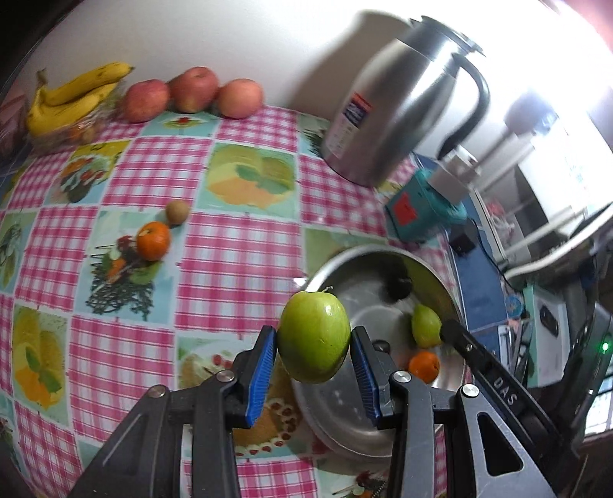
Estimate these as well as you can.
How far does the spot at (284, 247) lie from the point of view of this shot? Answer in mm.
246 millimeters

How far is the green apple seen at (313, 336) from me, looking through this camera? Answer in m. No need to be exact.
0.10 meters

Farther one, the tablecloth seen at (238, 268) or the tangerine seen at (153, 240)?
The tablecloth

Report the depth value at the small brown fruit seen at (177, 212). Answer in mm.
197 millimeters

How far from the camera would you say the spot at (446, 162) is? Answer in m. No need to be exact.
0.22 meters

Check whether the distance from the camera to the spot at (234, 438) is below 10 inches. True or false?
True

